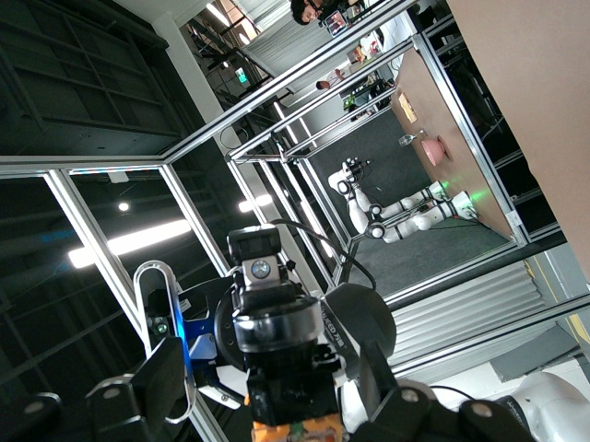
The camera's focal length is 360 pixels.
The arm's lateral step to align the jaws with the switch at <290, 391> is 8 millimeters right.
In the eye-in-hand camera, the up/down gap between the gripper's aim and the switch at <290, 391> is 25 millimeters down.
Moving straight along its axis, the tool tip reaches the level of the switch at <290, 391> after 8 millimeters.
